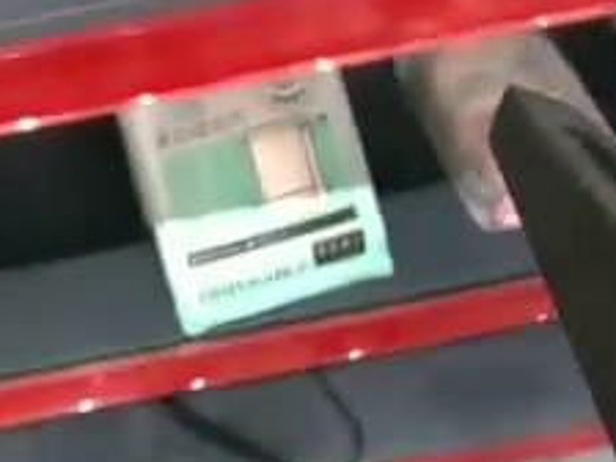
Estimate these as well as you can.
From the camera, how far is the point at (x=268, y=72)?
Along the camera's viewing axis, the point at (x=268, y=72) is 15.7 inches out.
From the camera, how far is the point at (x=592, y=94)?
Along the camera's viewing axis, the point at (x=592, y=94) is 34.6 inches out.
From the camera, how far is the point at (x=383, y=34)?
Along the camera's viewing axis, the point at (x=383, y=34) is 15.9 inches out.
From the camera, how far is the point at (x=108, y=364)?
Along the camera's viewing axis, the point at (x=108, y=364) is 27.3 inches out.
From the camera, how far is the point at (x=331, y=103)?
Along the camera's viewing axis, the point at (x=331, y=103) is 28.3 inches out.
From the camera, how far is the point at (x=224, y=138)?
Along the camera's viewing axis, the point at (x=224, y=138) is 27.3 inches out.
